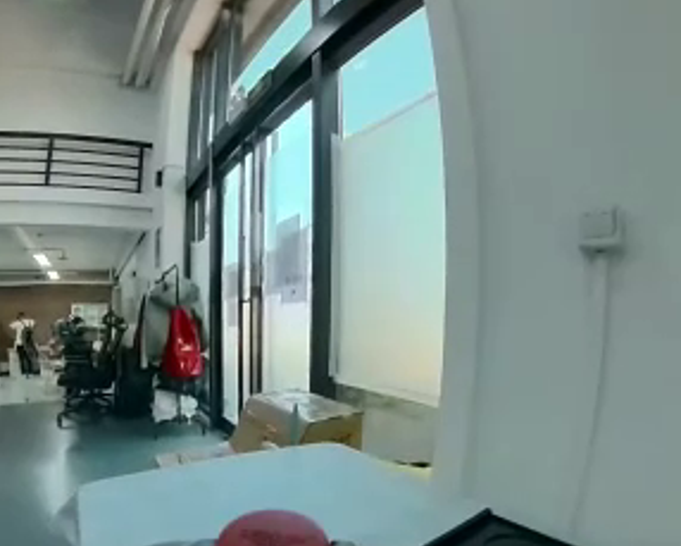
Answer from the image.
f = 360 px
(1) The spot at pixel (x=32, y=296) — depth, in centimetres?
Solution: The depth is 424.1 centimetres.
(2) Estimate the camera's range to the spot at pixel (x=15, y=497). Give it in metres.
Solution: 1.407 metres or so.
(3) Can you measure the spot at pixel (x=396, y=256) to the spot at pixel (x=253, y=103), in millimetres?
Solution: They're about 1776 millimetres apart.
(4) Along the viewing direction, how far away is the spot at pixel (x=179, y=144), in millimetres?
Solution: I'd estimate 4217 millimetres.
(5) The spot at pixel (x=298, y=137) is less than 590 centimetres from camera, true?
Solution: Yes.
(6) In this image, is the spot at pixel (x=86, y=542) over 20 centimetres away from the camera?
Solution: Yes.
